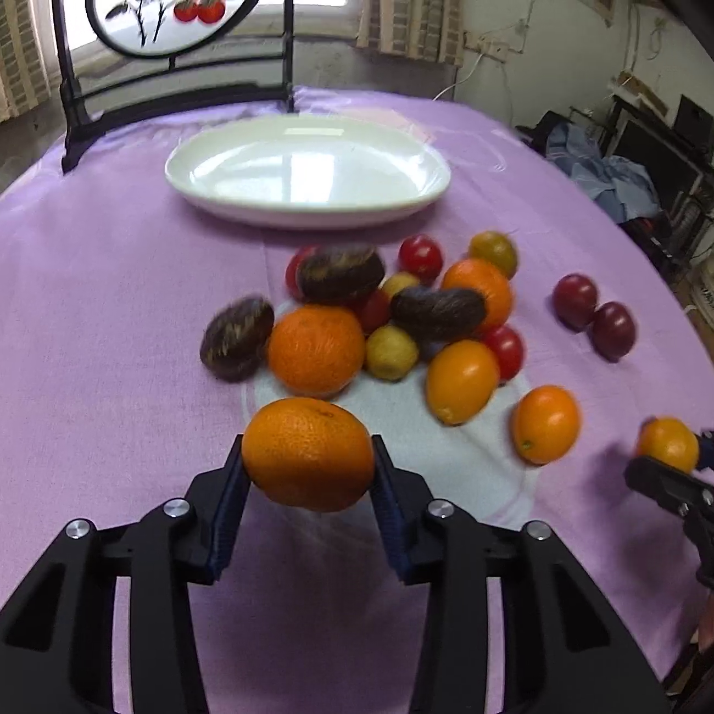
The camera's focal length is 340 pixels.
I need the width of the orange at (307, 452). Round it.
about 0.04 m
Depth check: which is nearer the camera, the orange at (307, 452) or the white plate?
the orange
